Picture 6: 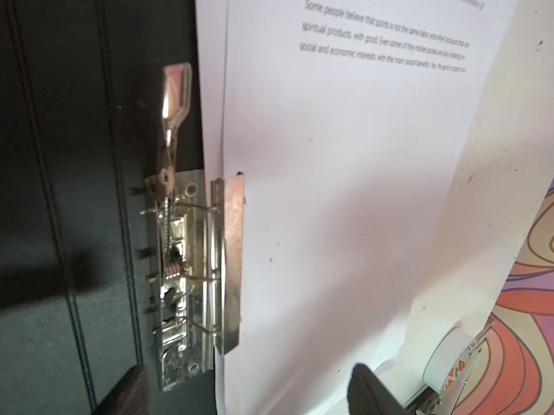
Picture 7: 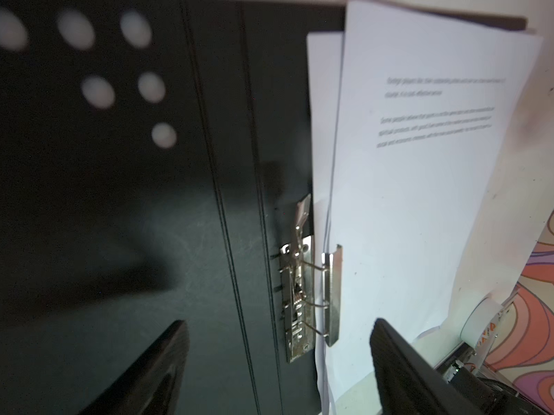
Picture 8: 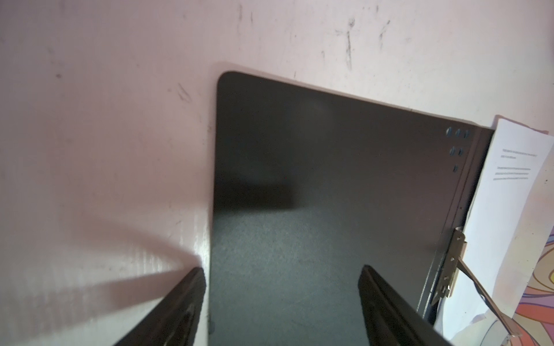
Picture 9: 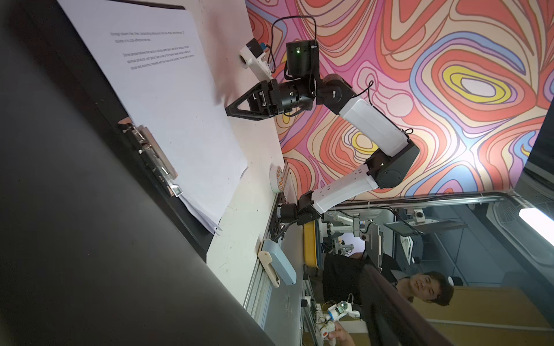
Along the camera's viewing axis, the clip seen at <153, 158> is twenty-three centimetres out.
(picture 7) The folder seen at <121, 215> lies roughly seven centimetres from the fingertips.
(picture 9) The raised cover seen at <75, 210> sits eighteen centimetres from the gripper's fingertips.
